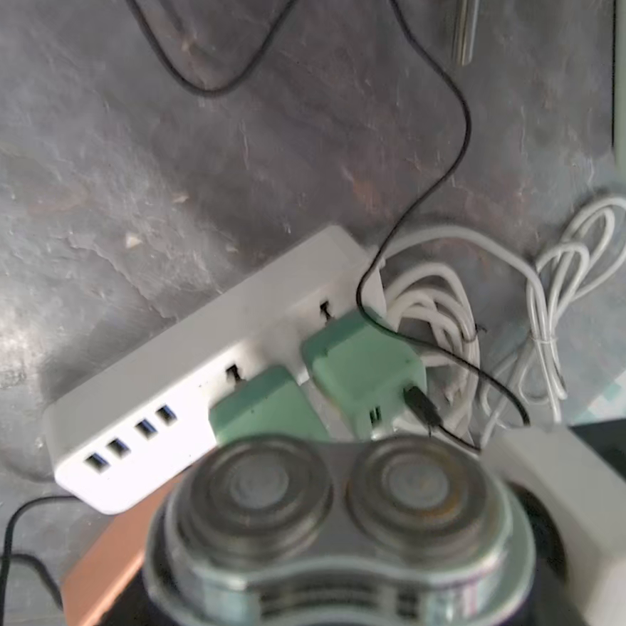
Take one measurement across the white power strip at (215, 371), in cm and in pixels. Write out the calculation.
Actual size ≈ 14.7 cm
Opposite edges: (56, 478), (360, 275)
Size in the image = sqrt((360 - 56)^2 + (478 - 275)^2) = 366 px
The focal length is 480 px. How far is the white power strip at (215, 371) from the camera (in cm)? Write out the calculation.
Depth = focal length * actual size / size in the image = 480 * 14.7 / 366 = 19.3 cm
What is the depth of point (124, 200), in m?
0.175
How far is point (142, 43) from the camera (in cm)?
15.3
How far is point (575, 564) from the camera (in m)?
0.097
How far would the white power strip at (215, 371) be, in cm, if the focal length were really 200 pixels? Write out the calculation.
Depth = focal length * actual size / size in the image = 200 * 14.7 / 366 = 8.0 cm
